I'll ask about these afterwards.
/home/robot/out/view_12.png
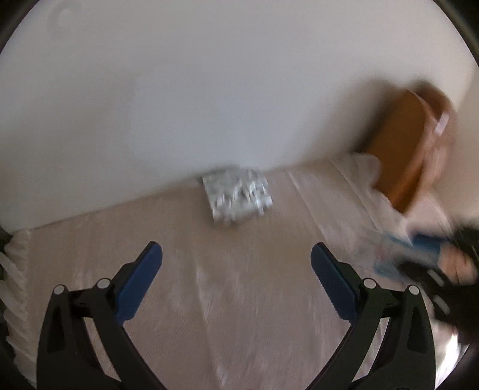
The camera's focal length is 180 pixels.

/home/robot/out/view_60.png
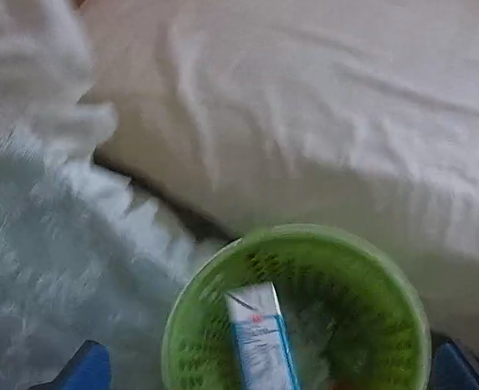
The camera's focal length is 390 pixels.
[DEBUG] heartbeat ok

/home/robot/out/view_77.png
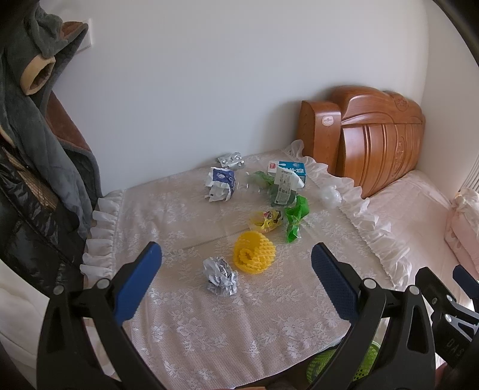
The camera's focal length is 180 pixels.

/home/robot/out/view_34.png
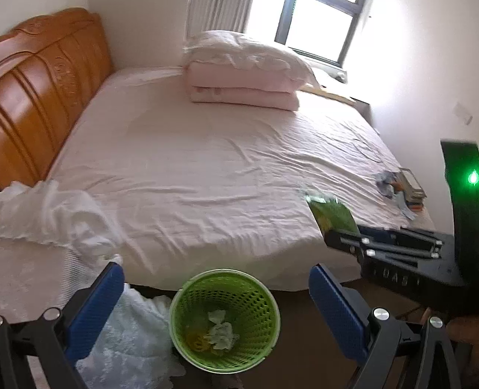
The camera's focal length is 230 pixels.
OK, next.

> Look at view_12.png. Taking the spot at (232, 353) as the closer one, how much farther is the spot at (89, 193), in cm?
5.4 cm
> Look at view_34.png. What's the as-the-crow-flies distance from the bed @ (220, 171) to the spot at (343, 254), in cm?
55.3 cm
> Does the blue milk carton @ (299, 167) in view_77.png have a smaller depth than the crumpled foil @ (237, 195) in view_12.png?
no
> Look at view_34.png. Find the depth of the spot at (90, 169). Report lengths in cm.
71.0 cm
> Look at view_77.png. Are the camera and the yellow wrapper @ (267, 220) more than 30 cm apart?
yes
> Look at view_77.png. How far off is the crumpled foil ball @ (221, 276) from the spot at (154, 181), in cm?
41.5 cm
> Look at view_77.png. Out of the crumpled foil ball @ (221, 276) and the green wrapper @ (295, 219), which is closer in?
the crumpled foil ball
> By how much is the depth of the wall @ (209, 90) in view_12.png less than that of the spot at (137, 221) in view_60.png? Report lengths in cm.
25.2 cm
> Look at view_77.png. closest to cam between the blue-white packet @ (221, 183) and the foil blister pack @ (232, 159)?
the blue-white packet
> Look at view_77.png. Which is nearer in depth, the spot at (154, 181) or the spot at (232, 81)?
the spot at (232, 81)
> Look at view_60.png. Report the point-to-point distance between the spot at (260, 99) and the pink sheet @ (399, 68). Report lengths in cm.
20.7 cm
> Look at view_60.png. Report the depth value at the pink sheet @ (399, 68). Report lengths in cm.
51.5 cm
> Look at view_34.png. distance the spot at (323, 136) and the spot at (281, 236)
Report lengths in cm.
77.4 cm
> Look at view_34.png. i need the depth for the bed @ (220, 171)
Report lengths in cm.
84.3 cm
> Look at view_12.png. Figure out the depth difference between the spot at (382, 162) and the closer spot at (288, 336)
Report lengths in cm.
10.5 cm
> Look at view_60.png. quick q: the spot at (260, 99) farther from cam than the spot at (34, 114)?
yes
